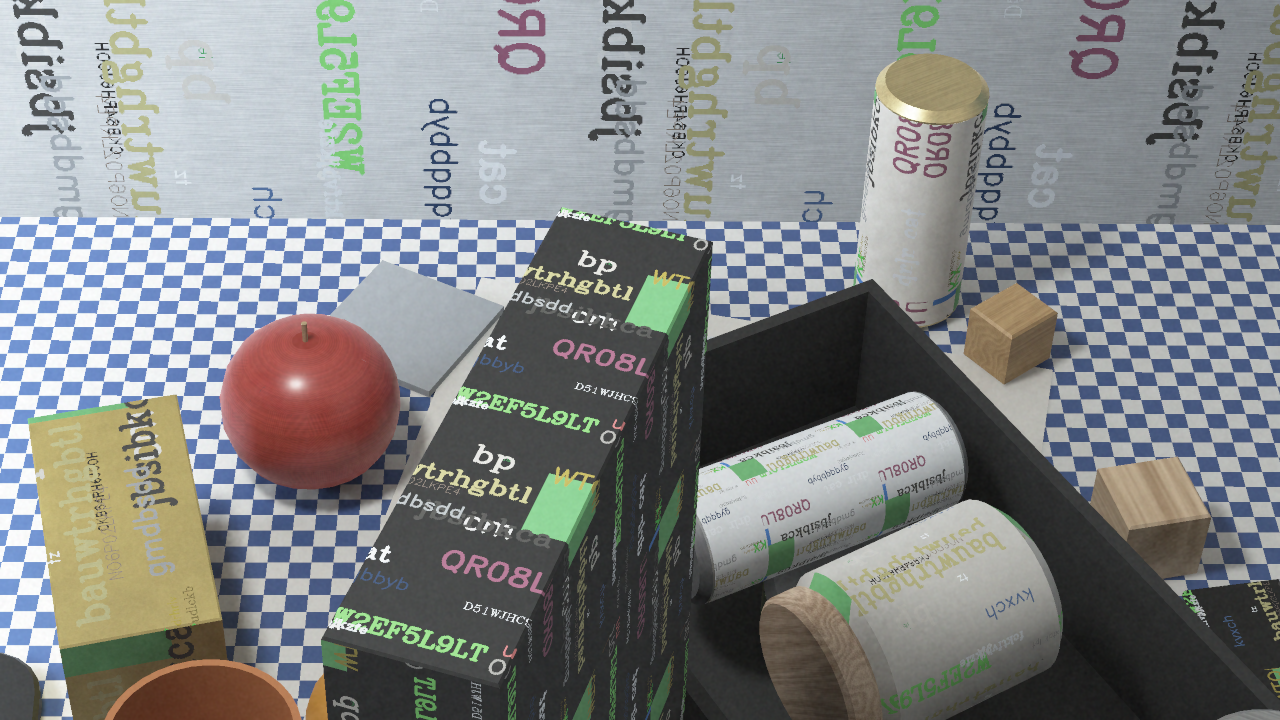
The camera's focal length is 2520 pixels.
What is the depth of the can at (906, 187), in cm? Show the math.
Actual span ≈ 5.2 cm
Edges: (865, 181), (973, 197)
Span in pixels = √((973 − 865)² + (197 − 181)²) = 109 px
Distance from the camera = focal length × actual span ÷ span in pixels = 2520 × 5.2 ÷ 109 = 120.2 cm
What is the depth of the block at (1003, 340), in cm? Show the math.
Actual span ≈ 4.2 cm
Edges: (983, 368), (1036, 297)
Span in pixels = √((1036 − 983)² + (368 − 297)²) = 89 px
Distance from the camera = focal length × actual span ÷ span in pixels = 2520 × 4.2 ÷ 89 = 118.9 cm
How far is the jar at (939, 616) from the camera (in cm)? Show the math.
Actual span ≈ 12.0 cm
Edges: (776, 691), (1048, 567)
Span in pixels = √((1048 − 776)² + (691 − 567)²) = 299 px
Distance from the camera = focal length × actual span ÷ span in pixels = 2520 × 12.0 ÷ 299 = 101.1 cm
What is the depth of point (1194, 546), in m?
1.117
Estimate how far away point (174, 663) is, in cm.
100.1
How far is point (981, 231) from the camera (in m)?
1.306
